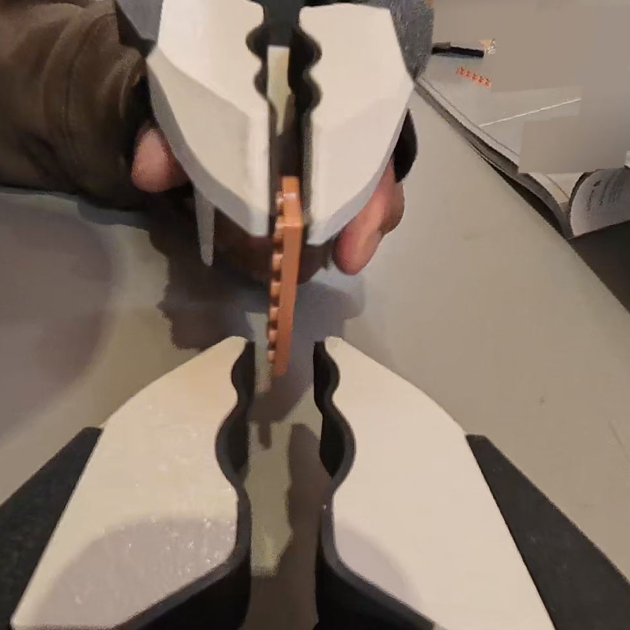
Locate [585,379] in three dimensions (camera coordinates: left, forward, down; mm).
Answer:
(-111, 221, 29)

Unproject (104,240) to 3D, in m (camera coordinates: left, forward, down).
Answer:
(0.114, 0.285, -0.038)

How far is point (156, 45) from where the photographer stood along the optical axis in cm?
12.8

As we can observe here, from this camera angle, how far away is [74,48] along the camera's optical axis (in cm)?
26.8

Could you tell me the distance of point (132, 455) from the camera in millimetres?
85

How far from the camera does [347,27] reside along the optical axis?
15.1 centimetres

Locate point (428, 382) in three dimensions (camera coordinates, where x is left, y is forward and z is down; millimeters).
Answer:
(-47, 221, 30)

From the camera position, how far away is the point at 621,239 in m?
0.276

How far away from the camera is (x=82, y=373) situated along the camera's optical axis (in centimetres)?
22.6

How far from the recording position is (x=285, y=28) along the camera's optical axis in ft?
0.576

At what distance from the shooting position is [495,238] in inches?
10.96

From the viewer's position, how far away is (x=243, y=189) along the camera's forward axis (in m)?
0.104
